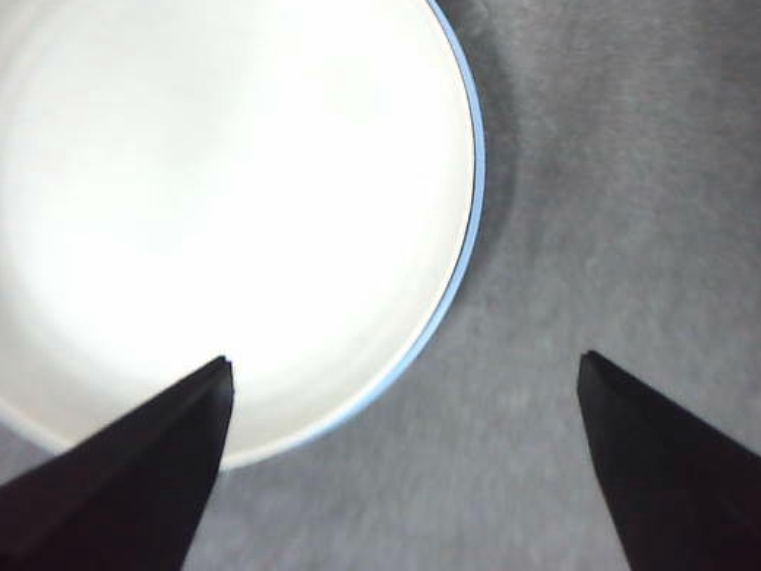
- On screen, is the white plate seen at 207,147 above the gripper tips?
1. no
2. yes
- 2.
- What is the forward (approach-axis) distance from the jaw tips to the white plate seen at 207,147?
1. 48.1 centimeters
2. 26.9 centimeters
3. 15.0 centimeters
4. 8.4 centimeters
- 3.
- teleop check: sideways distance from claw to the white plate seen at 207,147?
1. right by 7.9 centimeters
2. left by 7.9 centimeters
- 2.
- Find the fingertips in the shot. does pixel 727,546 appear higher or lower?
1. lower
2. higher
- 1.
